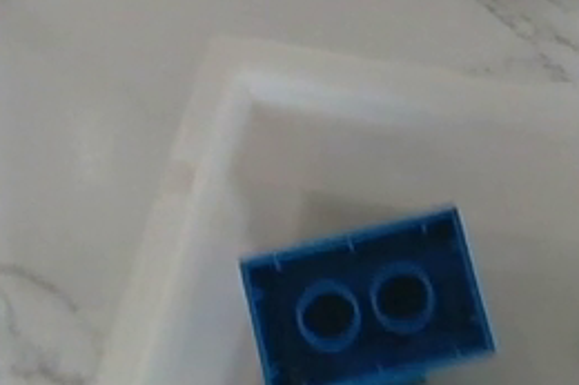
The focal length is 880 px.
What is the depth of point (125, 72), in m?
0.288
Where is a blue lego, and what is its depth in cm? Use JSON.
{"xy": [355, 312], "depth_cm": 18.4}
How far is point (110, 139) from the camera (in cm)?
28.0
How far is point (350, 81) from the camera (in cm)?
19.1
